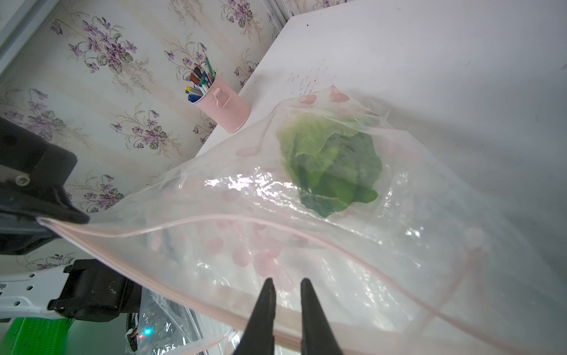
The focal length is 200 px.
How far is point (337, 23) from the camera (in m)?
0.48
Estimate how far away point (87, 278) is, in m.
0.31
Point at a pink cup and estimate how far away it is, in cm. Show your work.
Location: (221, 102)
Endpoints: (213, 120), (236, 93)
Apparent size = √((236 − 213)² + (120 − 93)²) = 35 px
Actual size ≈ 8.3 cm
Depth = focal length × actual size / apparent size = 200 × 8.3 / 35 = 47.4 cm
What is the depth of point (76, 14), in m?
0.44
